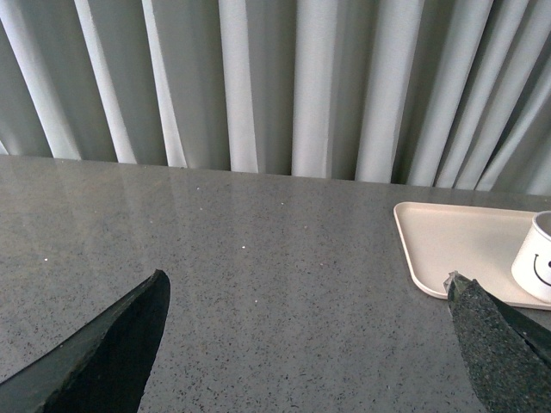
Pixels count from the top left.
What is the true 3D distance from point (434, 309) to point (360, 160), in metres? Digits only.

0.365

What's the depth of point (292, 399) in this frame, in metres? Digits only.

0.307

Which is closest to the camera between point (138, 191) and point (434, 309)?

point (434, 309)

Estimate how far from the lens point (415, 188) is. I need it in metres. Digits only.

0.674

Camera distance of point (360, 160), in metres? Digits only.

0.694

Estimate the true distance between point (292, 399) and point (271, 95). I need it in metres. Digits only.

0.517

